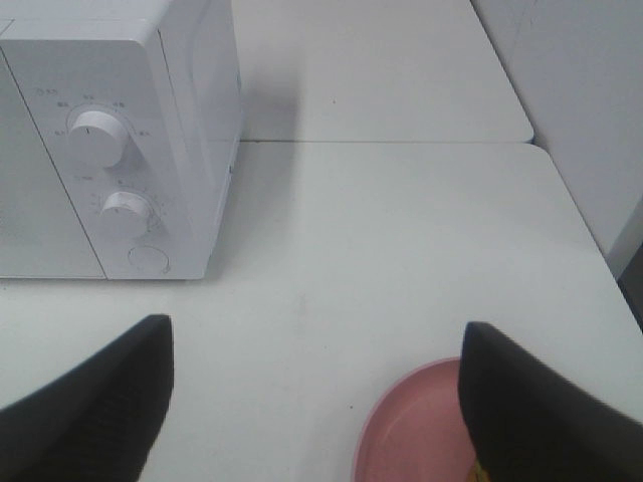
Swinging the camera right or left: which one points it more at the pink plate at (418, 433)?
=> right
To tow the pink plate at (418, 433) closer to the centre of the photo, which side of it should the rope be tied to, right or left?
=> left
